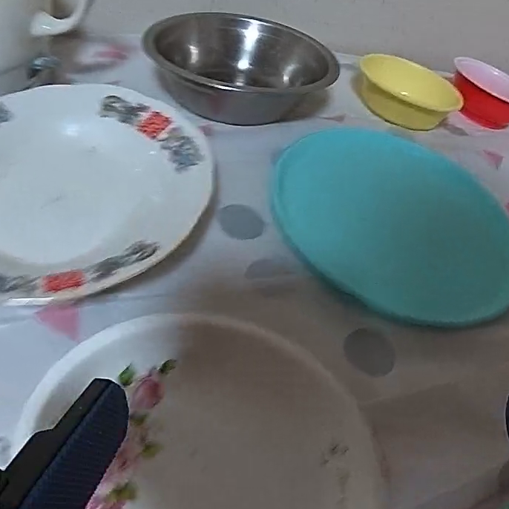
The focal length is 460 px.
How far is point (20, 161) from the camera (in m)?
0.25
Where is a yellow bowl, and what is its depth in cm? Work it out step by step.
Pixel: (412, 83)
Endpoints: (361, 74), (449, 113)
Size in the image = √((449 - 361)² + (113 - 74)²) = 96 px
Real size ≈ 9.4 cm
Depth = focal length · real size / size in the image = 460 · 9.4 / 96 = 45.0 cm
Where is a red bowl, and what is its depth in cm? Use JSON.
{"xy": [495, 99], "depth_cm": 47.3}
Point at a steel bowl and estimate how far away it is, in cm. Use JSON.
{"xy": [239, 70], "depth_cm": 41.3}
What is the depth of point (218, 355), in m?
0.21
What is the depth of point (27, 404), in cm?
15.6
